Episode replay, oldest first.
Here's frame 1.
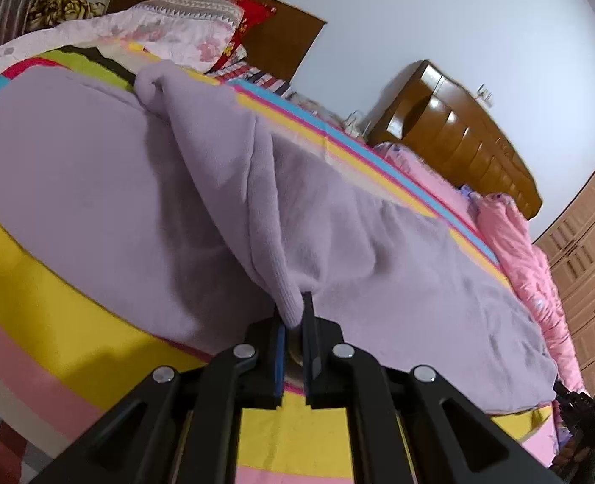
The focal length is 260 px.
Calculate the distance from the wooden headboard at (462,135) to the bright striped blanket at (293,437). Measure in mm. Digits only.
1844
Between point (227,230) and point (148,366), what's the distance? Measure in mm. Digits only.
81
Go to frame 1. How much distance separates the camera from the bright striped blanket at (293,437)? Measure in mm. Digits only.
105
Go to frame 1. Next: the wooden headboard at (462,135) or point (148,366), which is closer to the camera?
point (148,366)
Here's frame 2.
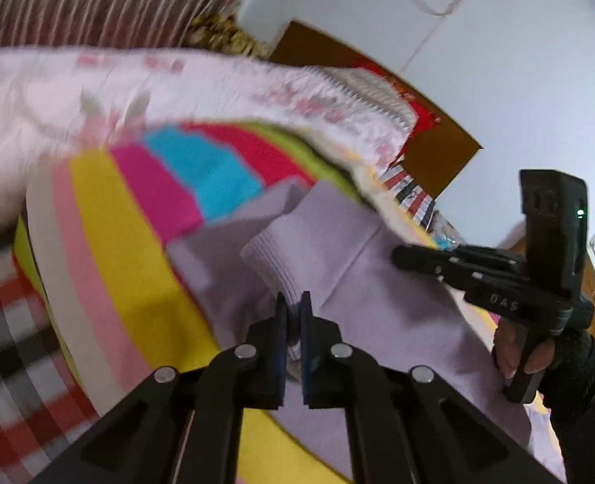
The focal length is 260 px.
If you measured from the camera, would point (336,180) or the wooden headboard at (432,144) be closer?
point (336,180)
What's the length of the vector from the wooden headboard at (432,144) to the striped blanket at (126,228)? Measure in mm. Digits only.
1574
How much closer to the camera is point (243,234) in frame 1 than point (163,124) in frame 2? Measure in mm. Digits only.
228
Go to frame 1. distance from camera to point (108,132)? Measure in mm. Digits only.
159
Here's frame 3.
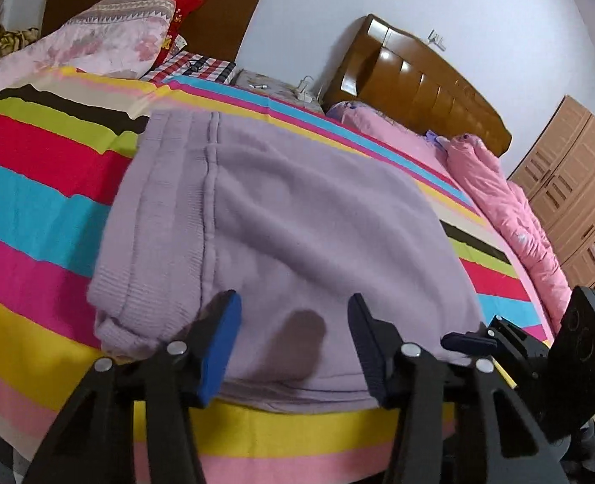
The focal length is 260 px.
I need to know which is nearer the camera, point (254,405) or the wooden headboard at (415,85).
point (254,405)
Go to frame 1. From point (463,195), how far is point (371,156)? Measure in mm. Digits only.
1451
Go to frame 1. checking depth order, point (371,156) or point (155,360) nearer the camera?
point (155,360)
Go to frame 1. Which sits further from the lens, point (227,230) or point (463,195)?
point (463,195)
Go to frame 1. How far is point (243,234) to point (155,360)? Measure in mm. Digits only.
77
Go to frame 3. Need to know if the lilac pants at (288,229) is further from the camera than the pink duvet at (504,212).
No.
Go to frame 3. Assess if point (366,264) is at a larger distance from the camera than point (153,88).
No.
